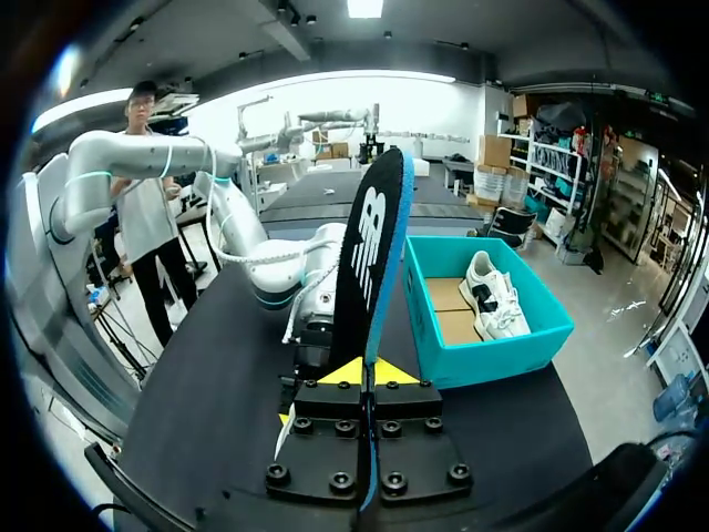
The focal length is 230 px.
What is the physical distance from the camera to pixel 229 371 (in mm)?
407

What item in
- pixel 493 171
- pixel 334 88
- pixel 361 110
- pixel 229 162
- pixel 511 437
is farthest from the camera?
pixel 334 88

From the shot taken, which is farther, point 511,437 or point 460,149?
point 460,149

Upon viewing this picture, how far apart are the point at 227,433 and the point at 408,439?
428 mm

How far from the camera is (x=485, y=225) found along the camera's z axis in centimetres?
136.8

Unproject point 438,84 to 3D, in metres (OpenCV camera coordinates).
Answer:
(1.297, -3.570, 3.208)

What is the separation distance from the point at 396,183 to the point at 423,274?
1.968 feet

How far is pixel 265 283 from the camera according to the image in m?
0.379

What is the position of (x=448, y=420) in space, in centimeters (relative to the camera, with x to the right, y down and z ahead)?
(13.7, 25.9, 33.2)

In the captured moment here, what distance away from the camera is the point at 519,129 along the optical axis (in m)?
3.056

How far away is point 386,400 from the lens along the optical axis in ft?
0.245

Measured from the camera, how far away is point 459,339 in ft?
1.588

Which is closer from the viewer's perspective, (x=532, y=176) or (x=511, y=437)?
(x=511, y=437)

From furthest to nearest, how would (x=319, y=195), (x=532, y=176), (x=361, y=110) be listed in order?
1. (x=532, y=176)
2. (x=319, y=195)
3. (x=361, y=110)

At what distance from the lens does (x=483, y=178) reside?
2.231m

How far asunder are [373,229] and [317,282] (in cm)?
25.6

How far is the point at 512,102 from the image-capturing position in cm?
308.4

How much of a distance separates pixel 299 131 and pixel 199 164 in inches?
35.08

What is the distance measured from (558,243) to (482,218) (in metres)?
2.157

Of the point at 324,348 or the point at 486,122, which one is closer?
the point at 324,348

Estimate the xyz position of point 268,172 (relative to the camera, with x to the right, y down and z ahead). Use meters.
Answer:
(-1.961, -1.948, 3.913)

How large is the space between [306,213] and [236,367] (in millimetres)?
972

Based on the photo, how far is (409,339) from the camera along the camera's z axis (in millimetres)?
496
